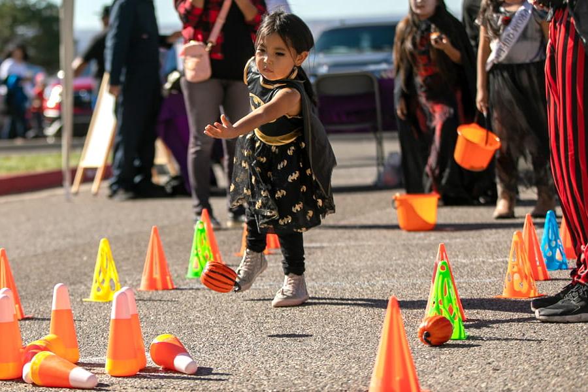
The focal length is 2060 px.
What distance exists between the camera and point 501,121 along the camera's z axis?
15.3 metres

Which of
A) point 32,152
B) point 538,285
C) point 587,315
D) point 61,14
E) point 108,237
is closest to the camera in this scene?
point 587,315

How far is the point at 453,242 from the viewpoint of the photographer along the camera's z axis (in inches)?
556

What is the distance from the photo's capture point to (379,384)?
22.4ft

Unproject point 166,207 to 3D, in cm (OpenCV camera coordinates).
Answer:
(-128, 11, 2073)

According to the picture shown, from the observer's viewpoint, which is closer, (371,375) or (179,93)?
(371,375)

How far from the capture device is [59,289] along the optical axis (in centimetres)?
852

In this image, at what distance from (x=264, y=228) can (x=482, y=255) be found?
9.10ft

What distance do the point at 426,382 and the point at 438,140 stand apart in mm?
10561

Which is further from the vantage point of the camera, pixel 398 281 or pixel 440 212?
pixel 440 212

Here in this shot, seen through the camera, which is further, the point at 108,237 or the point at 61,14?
the point at 61,14

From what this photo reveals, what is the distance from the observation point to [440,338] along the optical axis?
8299mm

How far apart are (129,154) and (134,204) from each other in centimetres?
70

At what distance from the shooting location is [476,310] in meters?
9.71

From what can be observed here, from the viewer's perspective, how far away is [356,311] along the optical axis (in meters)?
9.96

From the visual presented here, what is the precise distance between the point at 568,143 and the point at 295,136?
171cm

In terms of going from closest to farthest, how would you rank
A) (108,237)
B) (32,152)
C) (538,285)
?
(538,285), (108,237), (32,152)

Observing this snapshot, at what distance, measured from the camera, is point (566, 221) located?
9.30m

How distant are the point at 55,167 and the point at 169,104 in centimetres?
716

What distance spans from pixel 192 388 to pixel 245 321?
234cm

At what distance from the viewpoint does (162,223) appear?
1834cm

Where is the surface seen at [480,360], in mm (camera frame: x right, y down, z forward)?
(710, 628, 7852)

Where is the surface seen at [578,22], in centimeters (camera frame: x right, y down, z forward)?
(120, -73, 874)
